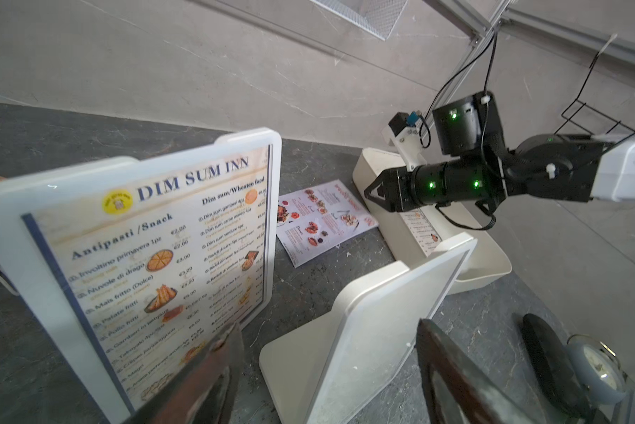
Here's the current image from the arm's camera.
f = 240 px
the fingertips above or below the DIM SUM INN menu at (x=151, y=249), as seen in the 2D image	below
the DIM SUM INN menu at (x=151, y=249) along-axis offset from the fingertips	59 mm
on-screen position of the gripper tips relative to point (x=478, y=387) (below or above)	above
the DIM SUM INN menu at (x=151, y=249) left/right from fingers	left by 112 mm
